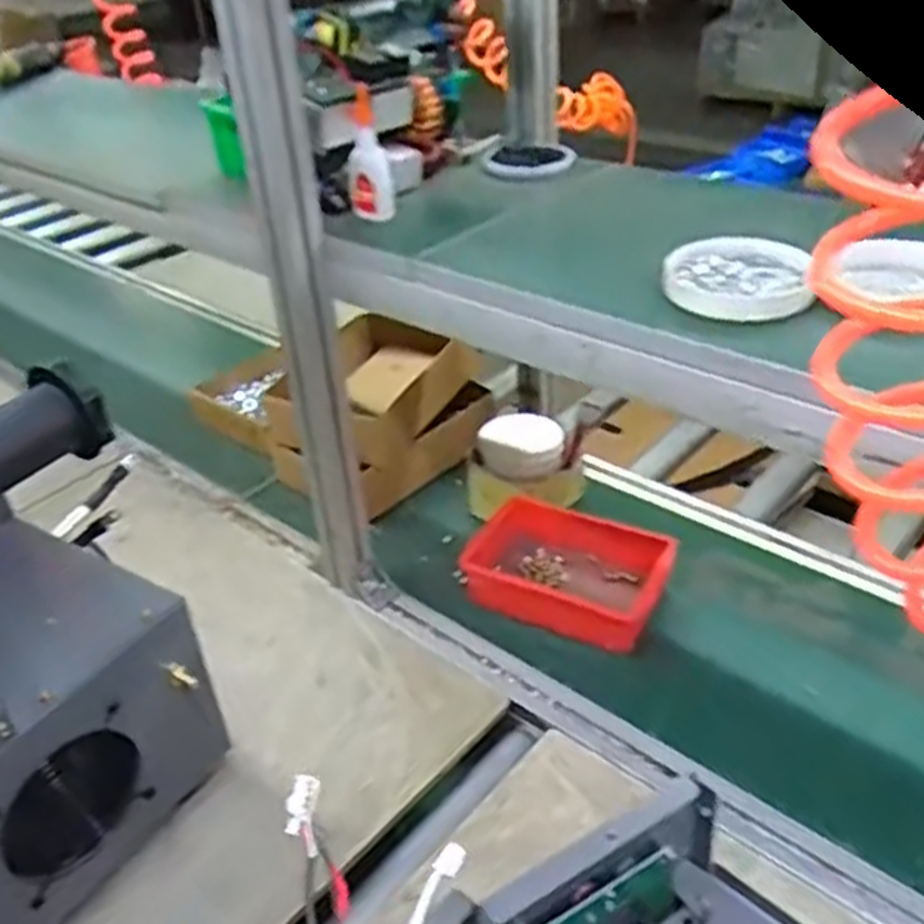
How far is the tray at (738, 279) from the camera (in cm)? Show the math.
Edge pixels: (661, 289), (810, 290)
Real span ~ 11.0 cm
Apparent span = sqrt((810 - 661)**2 + (290 - 289)**2) = 149 px
Focal length ~ 910 px
Depth = focal length * real span / apparent span = 910 * 11.0 / 149 = 67.2 cm
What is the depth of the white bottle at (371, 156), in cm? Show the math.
Edge pixels: (357, 83), (380, 221)
Real span ~ 12.8 cm
Apparent span = sqrt((380 - 357)**2 + (221 - 83)**2) = 140 px
Depth = focal length * real span / apparent span = 910 * 12.8 / 140 = 83.2 cm
